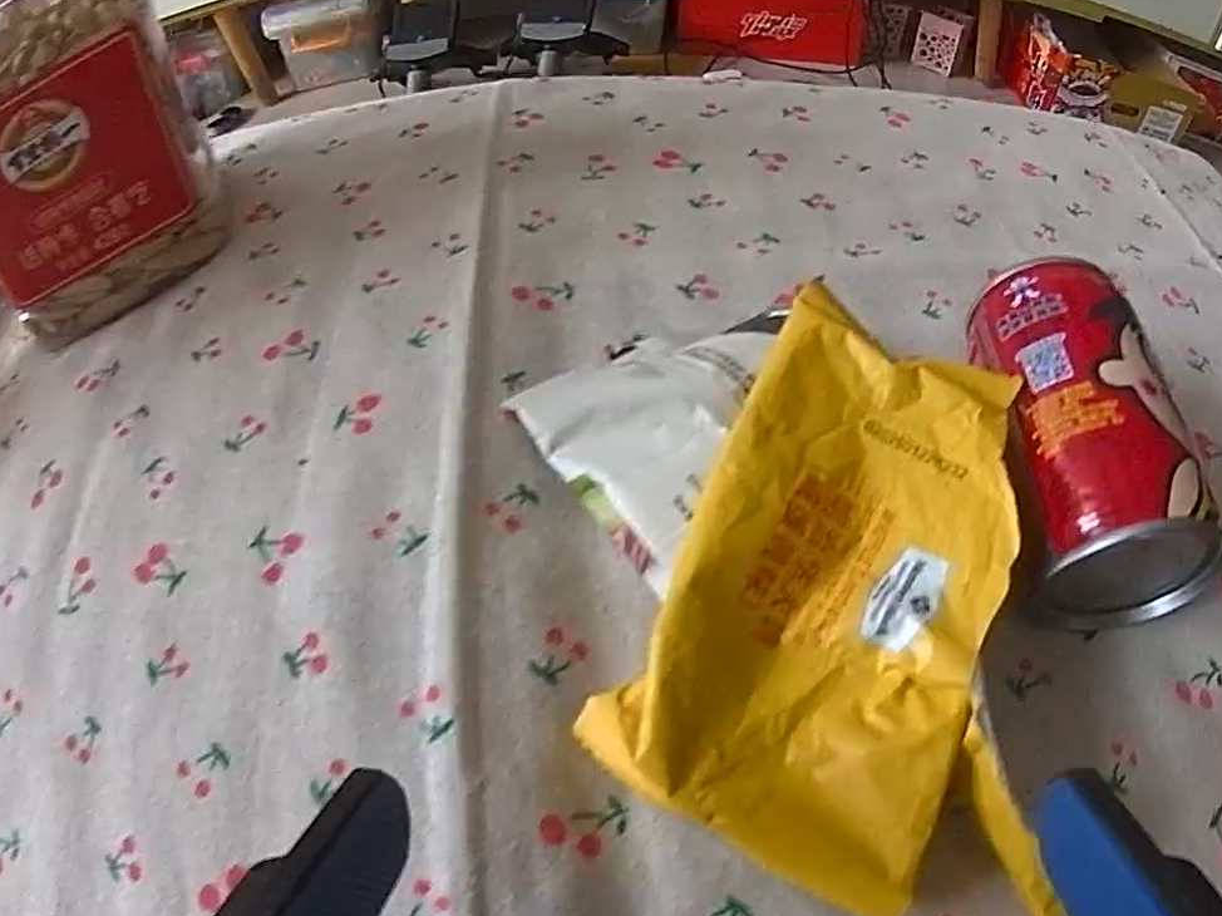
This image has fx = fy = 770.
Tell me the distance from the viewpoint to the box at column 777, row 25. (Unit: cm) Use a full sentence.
Looking through the camera, the box at column 777, row 25 is about 92.5 centimetres away.
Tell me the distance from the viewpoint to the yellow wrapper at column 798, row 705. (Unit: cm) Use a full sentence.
Looking through the camera, the yellow wrapper at column 798, row 705 is about 14.9 centimetres away.
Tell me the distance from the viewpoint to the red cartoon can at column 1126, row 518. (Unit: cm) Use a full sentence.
Looking through the camera, the red cartoon can at column 1126, row 518 is about 14.3 centimetres away.
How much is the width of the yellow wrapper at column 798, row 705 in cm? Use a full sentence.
Measured across, the yellow wrapper at column 798, row 705 comes to 6.2 centimetres.
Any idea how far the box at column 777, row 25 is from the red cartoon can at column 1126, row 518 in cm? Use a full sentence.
Taking depth into account, the box at column 777, row 25 and the red cartoon can at column 1126, row 518 are 109.9 centimetres apart.
